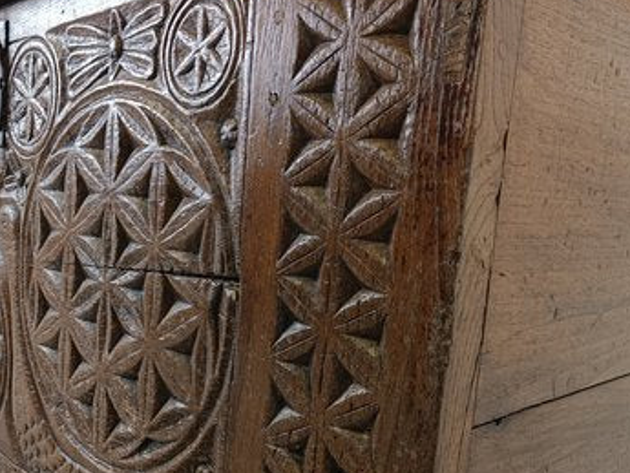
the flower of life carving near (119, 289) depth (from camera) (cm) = 83
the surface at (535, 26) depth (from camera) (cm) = 63
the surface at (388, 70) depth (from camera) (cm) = 62
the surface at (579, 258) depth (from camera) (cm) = 71
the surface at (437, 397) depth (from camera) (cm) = 62
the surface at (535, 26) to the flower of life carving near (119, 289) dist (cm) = 41
